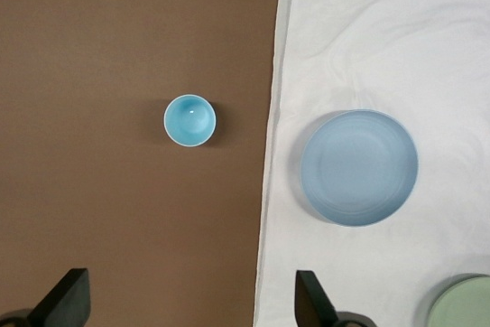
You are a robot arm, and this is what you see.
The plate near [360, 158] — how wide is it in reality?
I'd put it at 19.8 centimeters.
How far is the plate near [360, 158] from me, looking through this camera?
59.2 centimeters or so.
